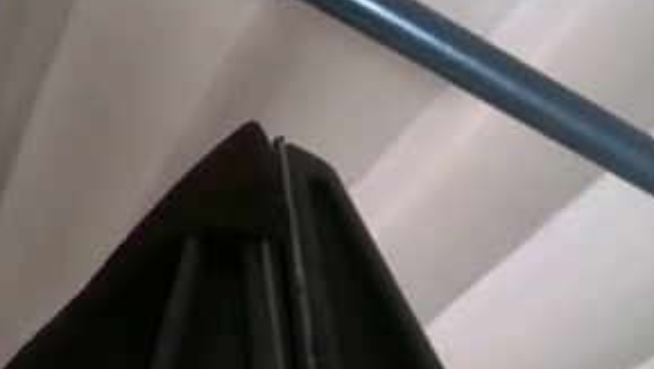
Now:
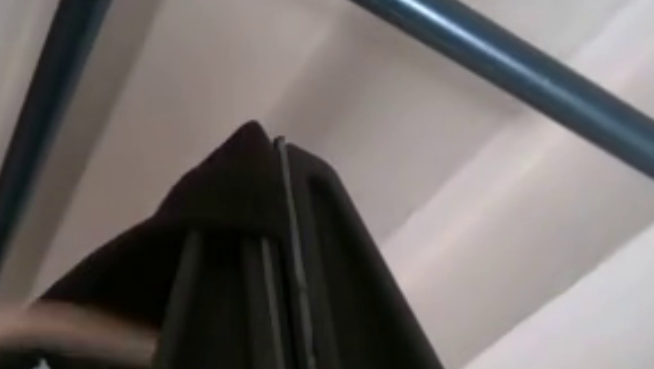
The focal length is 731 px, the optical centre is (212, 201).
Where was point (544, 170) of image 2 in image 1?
[476, 143]
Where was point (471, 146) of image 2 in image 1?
[405, 120]
